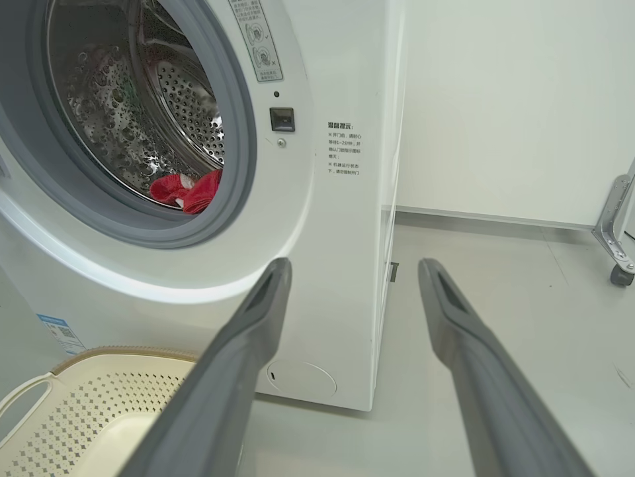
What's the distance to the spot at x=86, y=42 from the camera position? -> 50.6 cm.
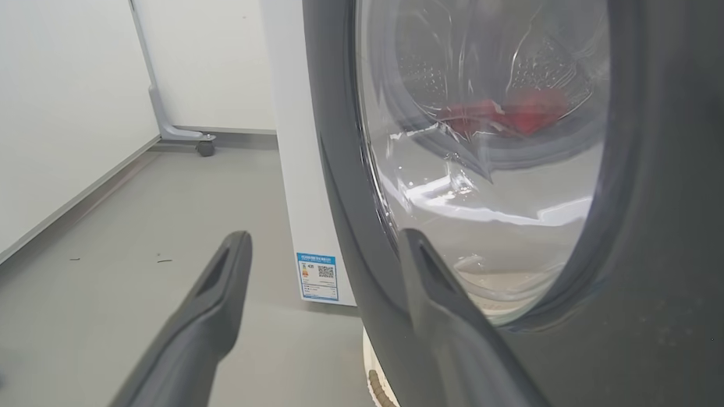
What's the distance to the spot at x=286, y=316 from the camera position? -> 64.1 cm.
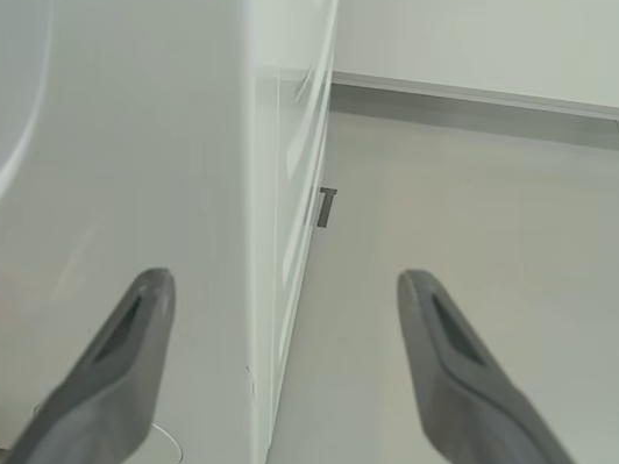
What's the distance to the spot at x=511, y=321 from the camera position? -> 59.5 cm.
